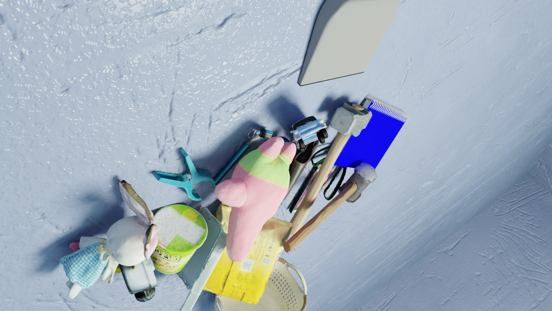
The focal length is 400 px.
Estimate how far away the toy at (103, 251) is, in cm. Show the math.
Opposite edges: (123, 180), (70, 298)
Physical size ≈ 20.1 cm
Apparent size = √((123 − 70)² + (298 − 180)²) = 129 px
Distance from the camera = focal length × physical size ÷ apparent size = 400 × 20.1 ÷ 129 = 62.3 cm
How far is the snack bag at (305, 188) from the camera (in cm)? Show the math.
Opposite edges: (324, 159), (290, 212)
Physical size ≈ 15.6 cm
Apparent size = √((324 − 290)² + (212 − 159)²) = 63 px
Distance from the camera = focal length × physical size ÷ apparent size = 400 × 15.6 ÷ 63 = 99.0 cm
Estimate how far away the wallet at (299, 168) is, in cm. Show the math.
Opposite edges: (318, 143), (285, 197)
Physical size ≈ 13.2 cm
Apparent size = √((318 − 285)² + (197 − 143)²) = 63 px
Distance from the camera = focal length × physical size ÷ apparent size = 400 × 13.2 ÷ 63 = 83.8 cm
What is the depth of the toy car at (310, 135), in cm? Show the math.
Opposite edges: (293, 139), (326, 124)
Physical size ≈ 6.4 cm
Apparent size = √((326 − 293)² + (139 − 124)²) = 36 px
Distance from the camera = focal length × physical size ÷ apparent size = 400 × 6.4 ÷ 36 = 71.1 cm
